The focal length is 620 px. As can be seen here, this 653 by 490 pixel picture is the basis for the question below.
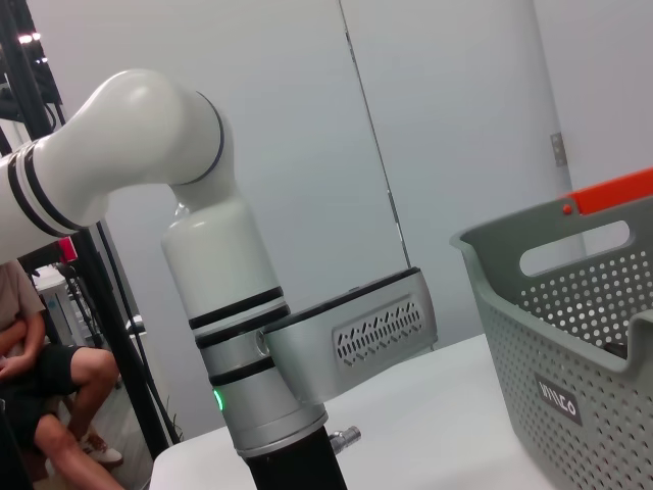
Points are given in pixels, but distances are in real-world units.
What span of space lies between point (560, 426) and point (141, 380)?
0.919m

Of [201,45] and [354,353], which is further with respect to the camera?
[201,45]

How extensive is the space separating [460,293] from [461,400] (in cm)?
25.8

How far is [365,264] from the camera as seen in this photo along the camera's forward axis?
2.896 ft

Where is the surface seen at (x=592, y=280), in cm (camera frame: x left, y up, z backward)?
(-24.9, -3.0, -59.7)

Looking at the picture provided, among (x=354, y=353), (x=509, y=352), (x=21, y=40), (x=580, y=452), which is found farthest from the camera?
(x=21, y=40)

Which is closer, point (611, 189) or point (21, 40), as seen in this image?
point (611, 189)

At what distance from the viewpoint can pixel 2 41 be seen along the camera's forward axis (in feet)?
3.407

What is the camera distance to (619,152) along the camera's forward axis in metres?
0.728

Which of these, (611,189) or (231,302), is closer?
(231,302)

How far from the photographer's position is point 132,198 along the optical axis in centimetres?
85.1

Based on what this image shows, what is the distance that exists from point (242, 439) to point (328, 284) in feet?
1.674

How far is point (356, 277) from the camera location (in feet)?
2.905

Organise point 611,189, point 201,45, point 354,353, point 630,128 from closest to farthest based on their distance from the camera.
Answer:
point 354,353, point 611,189, point 630,128, point 201,45

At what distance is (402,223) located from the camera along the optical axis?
34.44 inches

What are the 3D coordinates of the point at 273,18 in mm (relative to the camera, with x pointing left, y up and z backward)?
(77, 302, -817)

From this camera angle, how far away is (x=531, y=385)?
0.460 m

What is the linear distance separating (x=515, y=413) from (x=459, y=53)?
0.504 m

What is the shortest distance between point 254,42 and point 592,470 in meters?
0.651

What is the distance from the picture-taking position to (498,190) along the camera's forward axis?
871mm

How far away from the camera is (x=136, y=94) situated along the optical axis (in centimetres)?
35.5

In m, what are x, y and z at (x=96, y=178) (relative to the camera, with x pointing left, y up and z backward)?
(0.141, 0.042, -0.373)

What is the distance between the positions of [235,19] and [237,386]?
587 mm
